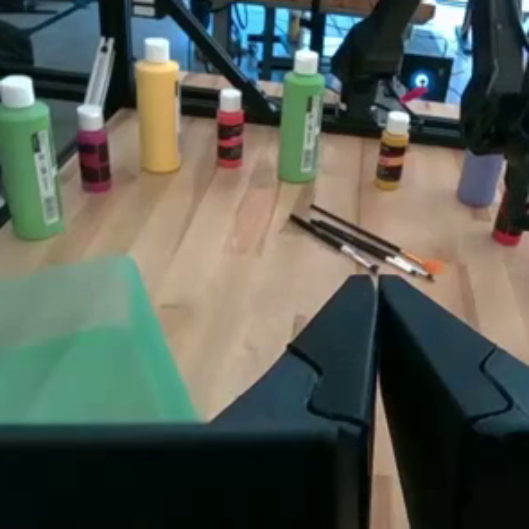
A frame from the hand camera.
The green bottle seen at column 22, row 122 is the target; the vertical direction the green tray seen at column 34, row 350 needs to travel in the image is up.
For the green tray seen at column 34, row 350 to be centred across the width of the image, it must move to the right.
